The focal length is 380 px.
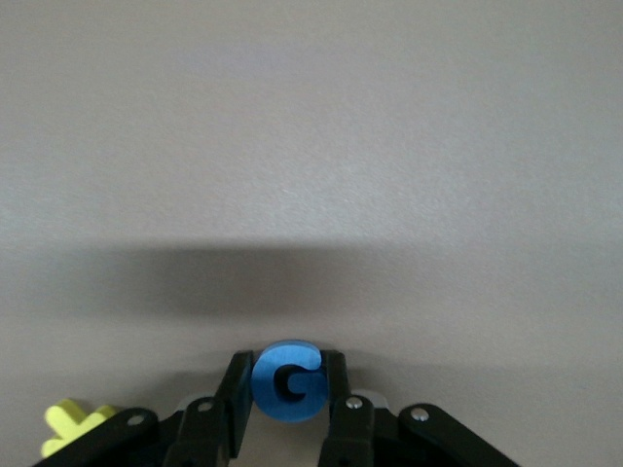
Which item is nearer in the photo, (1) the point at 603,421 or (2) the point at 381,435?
(2) the point at 381,435

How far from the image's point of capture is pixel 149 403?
15.8 centimetres

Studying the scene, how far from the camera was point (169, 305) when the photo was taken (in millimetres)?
159

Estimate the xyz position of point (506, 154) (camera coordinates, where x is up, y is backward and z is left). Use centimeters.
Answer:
(3.6, -16.5, -8.5)

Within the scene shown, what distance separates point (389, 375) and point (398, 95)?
0.121m

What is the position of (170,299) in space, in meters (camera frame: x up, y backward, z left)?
(-0.027, -0.160, 0.061)

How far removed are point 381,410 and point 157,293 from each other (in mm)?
102

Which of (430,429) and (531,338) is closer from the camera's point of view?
(430,429)

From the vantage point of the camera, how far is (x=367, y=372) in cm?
16.1

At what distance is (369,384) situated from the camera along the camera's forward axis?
6.33 inches

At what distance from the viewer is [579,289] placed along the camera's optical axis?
16.4 cm

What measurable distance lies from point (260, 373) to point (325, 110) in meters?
0.114

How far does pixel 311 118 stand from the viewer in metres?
0.163

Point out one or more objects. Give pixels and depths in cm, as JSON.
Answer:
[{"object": "small yellow letter", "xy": [73, 423], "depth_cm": 15.0}]

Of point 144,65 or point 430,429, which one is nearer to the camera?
point 430,429

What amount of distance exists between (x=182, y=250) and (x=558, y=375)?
172 mm

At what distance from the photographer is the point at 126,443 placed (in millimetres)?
99

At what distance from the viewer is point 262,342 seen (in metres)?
0.160
